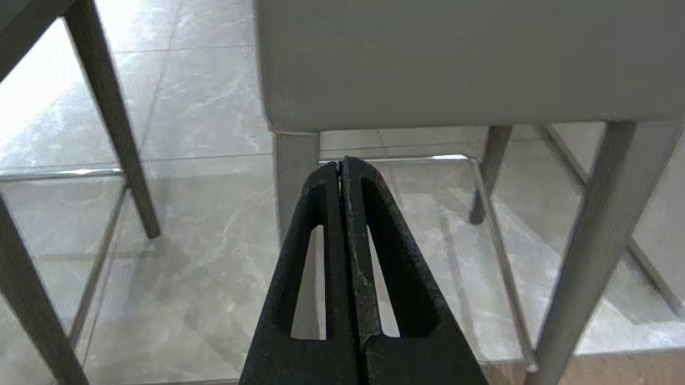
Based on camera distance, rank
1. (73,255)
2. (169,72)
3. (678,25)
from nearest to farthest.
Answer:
(678,25) < (73,255) < (169,72)

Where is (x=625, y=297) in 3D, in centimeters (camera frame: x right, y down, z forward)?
(49.8, 18.7, 99.6)

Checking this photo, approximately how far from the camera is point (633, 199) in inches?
21.53

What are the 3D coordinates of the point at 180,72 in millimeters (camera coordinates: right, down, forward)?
(-484, -359, 1577)

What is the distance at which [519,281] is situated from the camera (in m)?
1.02

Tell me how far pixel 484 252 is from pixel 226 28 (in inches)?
46.23

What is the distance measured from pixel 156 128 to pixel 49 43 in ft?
2.24

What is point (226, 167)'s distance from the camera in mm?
1252

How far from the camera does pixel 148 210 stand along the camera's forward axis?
101.7 centimetres

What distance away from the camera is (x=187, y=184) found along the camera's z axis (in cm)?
120.3

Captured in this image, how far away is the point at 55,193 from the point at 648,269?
3.930ft

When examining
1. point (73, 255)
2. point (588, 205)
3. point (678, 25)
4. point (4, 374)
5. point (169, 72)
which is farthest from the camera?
point (169, 72)

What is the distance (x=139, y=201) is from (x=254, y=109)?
520 mm

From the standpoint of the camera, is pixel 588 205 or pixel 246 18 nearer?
pixel 588 205

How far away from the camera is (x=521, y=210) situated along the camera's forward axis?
1167 mm

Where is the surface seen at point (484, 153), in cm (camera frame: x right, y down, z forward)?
(25.7, -7.2, 101.3)

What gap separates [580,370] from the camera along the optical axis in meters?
0.89

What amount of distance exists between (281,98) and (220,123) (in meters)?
0.98

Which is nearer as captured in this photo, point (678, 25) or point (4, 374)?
point (678, 25)

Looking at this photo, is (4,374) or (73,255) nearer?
(4,374)

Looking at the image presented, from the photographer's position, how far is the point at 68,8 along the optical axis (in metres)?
0.67

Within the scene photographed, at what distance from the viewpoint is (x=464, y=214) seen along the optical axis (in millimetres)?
1155

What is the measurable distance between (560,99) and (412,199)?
732 millimetres
